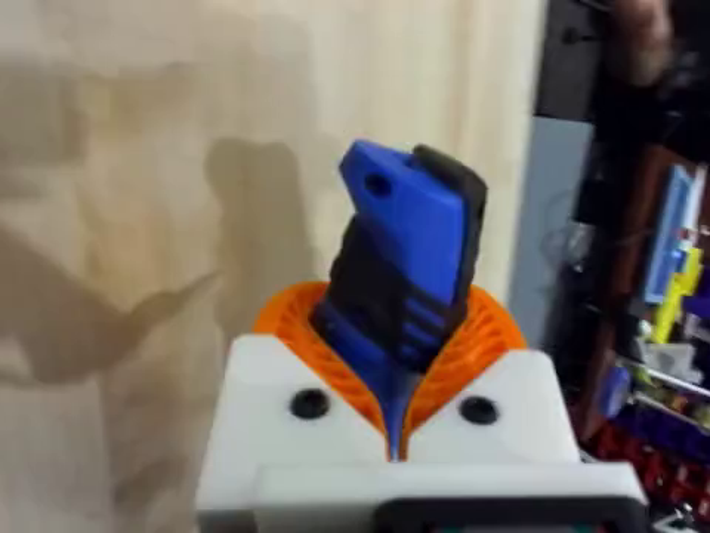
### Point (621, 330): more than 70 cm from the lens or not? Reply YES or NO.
YES

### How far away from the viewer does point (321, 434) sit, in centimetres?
11 cm

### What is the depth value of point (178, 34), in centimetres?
18 cm

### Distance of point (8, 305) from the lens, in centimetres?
16 cm

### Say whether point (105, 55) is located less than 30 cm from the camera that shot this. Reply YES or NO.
YES

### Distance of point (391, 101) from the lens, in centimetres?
26 cm

